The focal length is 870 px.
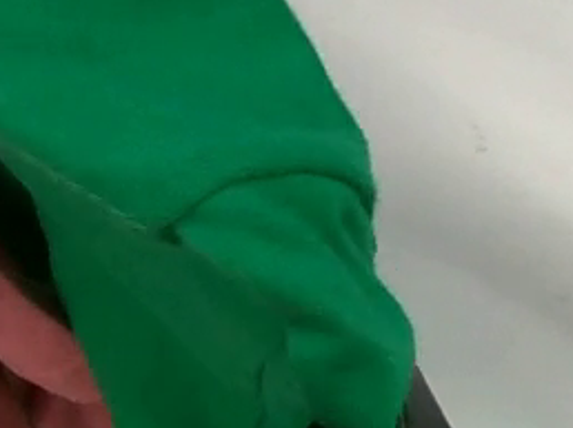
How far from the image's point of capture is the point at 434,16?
2.055 feet

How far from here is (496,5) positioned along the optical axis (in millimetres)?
619

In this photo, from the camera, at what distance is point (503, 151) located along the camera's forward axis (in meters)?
0.54

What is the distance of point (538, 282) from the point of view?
47.6cm

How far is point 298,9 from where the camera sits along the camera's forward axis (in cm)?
66.6

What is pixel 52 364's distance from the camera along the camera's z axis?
0.23 meters

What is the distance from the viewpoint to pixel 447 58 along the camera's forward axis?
1.965ft

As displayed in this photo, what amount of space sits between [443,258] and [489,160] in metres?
0.08

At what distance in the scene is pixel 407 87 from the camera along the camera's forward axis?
592mm

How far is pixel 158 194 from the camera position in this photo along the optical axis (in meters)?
0.12

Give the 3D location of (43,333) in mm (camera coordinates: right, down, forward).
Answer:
(-61, 31, 228)

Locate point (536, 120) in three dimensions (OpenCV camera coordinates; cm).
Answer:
(16.0, -6.0, 54.6)

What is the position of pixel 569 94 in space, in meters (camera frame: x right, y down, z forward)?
(0.184, -0.078, 0.552)
